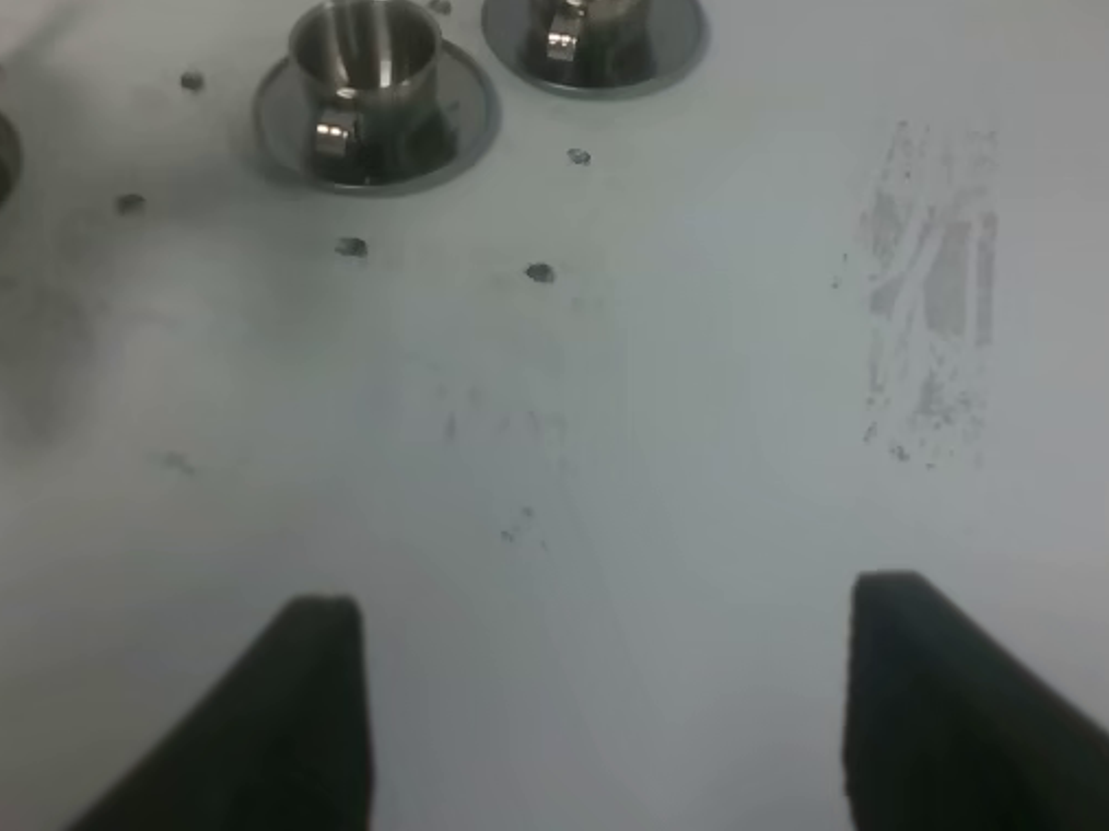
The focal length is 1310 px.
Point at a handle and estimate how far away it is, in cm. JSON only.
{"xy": [561, 44], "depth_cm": 53.2}
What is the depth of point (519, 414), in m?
0.43
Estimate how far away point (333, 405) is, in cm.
43.5
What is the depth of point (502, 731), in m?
0.36
